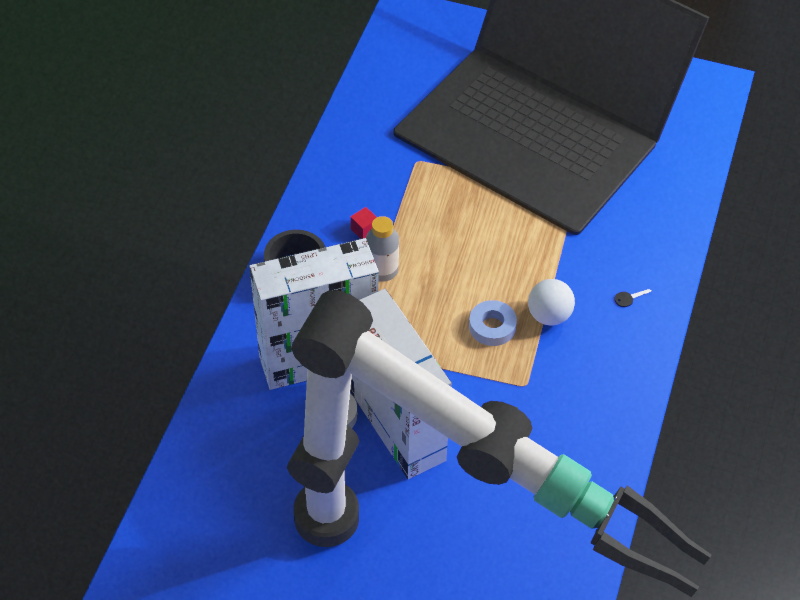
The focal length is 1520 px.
Question: The ball at (551, 302) is how far from the camera?
Answer: 2.14 meters.

Question: How far from the camera would you say the key at (628, 298) is?
Answer: 2.22 meters.

Question: So is the cube at (362, 222) further from the camera than 4 meters, would you say? Yes or no?
Answer: No.

